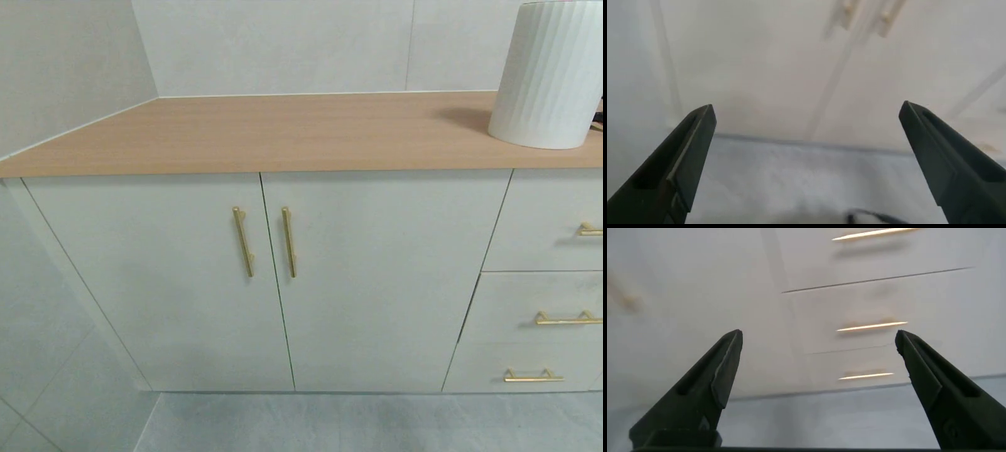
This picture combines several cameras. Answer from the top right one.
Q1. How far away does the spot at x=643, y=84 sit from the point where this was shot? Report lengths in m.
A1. 0.512m

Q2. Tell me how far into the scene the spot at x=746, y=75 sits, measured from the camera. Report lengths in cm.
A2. 56.7cm

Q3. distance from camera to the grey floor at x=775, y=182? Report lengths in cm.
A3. 80.0cm

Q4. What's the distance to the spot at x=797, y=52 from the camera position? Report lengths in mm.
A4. 531mm

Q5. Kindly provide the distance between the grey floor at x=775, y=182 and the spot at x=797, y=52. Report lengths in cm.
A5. 45.4cm

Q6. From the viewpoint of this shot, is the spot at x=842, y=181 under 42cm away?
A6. no

